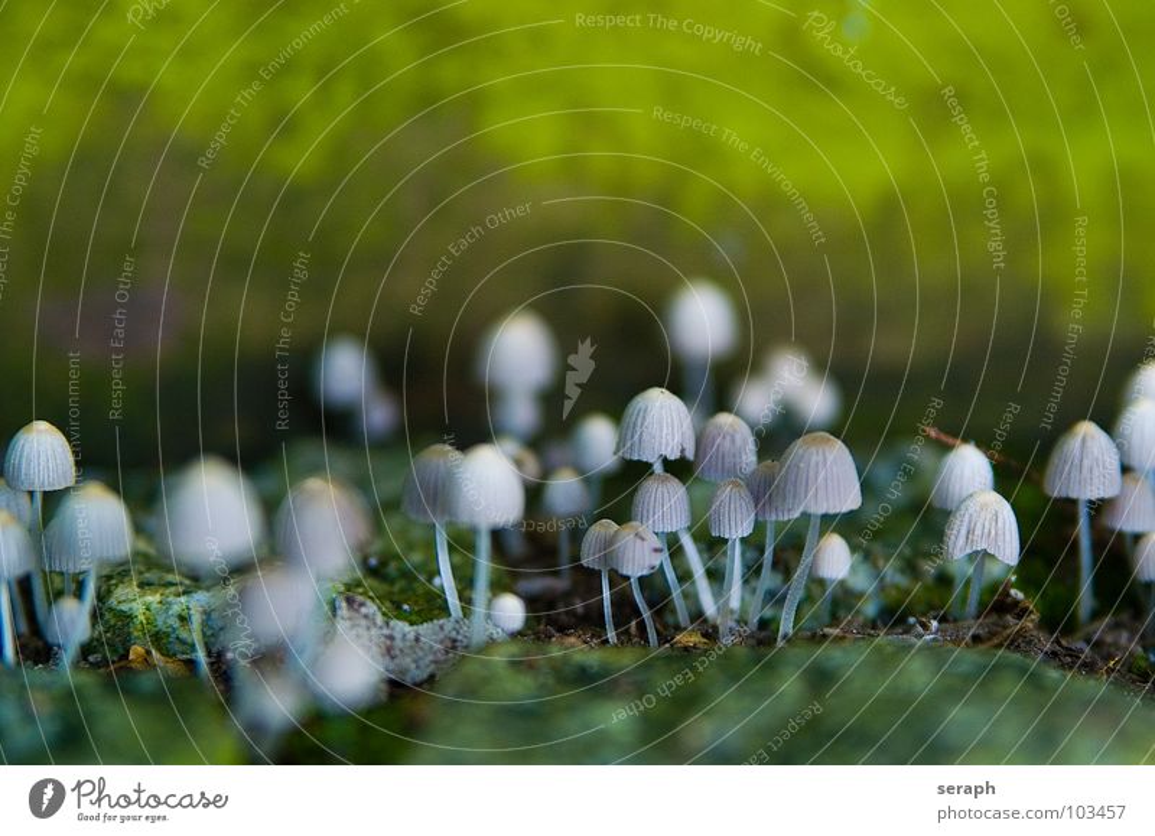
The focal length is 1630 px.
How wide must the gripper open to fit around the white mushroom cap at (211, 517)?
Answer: 1.3 centimeters.
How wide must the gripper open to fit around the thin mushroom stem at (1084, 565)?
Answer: 0.2 centimeters.
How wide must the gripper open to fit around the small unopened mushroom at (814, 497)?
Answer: 1.1 centimeters.
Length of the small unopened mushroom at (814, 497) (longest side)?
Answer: 2.6 centimeters.
